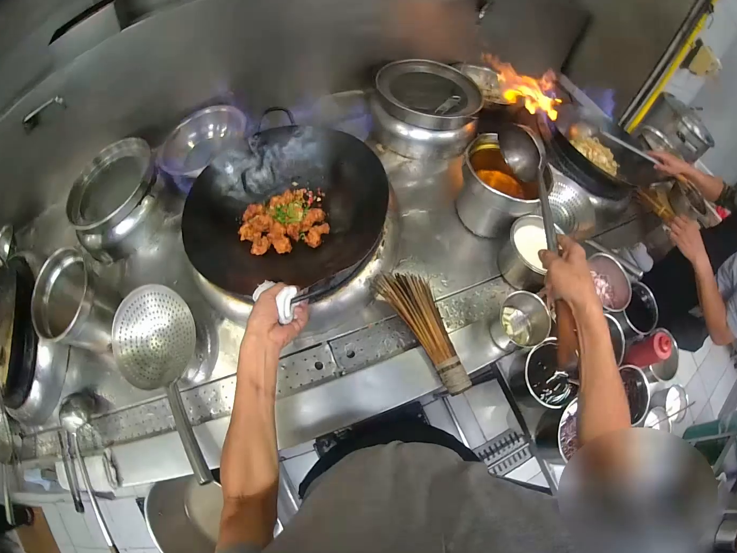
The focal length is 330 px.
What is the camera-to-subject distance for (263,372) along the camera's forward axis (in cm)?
44.5

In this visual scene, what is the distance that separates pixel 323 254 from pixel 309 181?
0.657 feet

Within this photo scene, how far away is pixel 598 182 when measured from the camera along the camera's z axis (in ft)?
2.734

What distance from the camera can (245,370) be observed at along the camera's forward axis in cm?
43.8

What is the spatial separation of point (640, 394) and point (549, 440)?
26.8 cm

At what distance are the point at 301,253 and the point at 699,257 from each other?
3.262 feet

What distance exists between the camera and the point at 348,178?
0.672 m

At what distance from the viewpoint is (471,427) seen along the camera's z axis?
124.2 cm

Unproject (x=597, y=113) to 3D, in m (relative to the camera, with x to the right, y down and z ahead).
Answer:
(0.906, -0.677, 0.975)

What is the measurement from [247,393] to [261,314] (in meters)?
0.118

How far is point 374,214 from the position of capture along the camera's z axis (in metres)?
0.632

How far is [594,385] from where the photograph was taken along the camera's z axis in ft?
1.156

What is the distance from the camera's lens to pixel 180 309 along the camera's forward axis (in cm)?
64.9

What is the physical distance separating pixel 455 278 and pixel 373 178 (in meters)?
0.324

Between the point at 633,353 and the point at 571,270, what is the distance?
535 mm

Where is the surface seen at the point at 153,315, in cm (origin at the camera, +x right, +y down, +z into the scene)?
(-50.7, 8.7, 64.7)

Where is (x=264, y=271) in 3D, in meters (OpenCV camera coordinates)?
(-0.254, -0.012, 0.776)

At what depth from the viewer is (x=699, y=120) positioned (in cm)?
77.7
